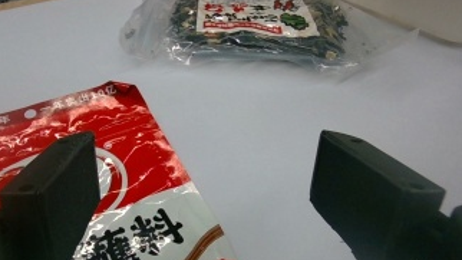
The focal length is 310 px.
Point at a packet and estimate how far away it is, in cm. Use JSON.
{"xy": [303, 29], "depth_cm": 30.7}
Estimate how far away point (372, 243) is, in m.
0.082
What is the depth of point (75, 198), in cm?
8.9
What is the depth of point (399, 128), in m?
0.250
